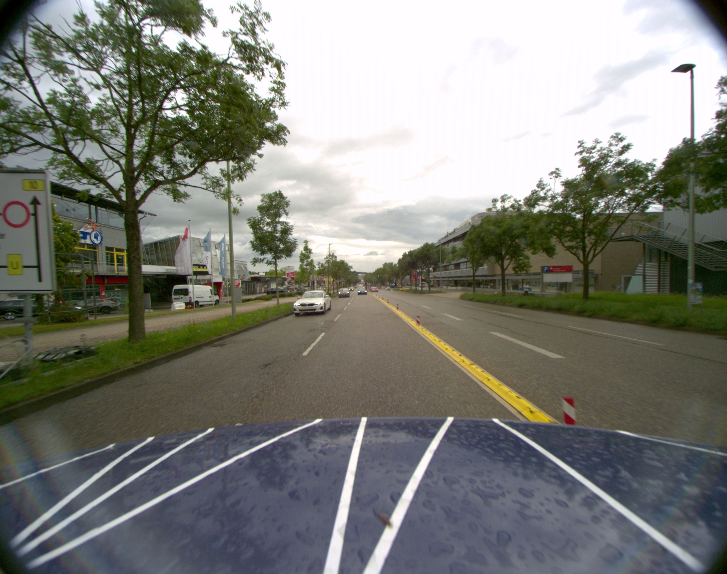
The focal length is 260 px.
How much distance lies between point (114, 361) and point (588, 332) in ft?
43.0

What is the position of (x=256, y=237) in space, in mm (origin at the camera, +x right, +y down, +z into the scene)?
(-6445, -3102, 15228)

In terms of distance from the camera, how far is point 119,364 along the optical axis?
533 cm

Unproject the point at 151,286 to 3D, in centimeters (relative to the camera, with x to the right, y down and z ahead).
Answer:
(-3371, -54, 4021)

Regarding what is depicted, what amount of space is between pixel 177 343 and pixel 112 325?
24.8 feet

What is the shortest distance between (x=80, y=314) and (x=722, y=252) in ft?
117

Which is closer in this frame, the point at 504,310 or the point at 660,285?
the point at 504,310

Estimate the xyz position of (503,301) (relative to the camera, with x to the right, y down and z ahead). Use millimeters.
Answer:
(11430, 1004, 21074)

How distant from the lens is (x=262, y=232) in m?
16.2

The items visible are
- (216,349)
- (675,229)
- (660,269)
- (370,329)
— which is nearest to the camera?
(216,349)

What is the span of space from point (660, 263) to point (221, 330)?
111ft

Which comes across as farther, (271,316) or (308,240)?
(308,240)

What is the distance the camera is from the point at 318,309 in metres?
14.9

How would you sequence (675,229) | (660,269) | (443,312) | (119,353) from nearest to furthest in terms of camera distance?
(119,353) < (443,312) < (675,229) < (660,269)

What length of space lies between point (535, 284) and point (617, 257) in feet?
44.5

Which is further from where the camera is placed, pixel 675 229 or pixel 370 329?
pixel 675 229

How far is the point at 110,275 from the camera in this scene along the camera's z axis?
27.1 meters

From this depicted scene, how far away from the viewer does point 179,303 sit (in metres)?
23.4

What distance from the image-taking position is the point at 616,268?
30314 mm

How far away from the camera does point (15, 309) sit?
60.4 ft

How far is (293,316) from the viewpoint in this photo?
16435 millimetres

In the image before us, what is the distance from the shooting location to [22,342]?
797 cm

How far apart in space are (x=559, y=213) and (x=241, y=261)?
203 ft
